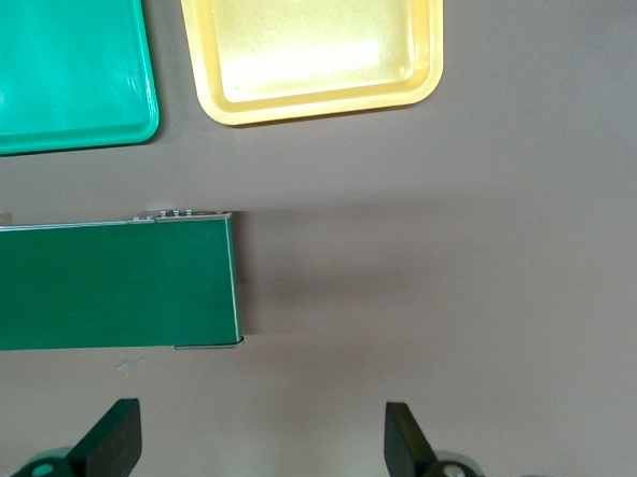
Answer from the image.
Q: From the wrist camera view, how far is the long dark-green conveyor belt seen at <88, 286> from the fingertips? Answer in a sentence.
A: I estimate 38.7 cm.
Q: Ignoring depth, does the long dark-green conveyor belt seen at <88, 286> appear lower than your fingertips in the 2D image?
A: No.
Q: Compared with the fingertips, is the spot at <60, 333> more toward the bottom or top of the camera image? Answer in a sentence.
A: The spot at <60, 333> is closer to the top edge than the fingertips.
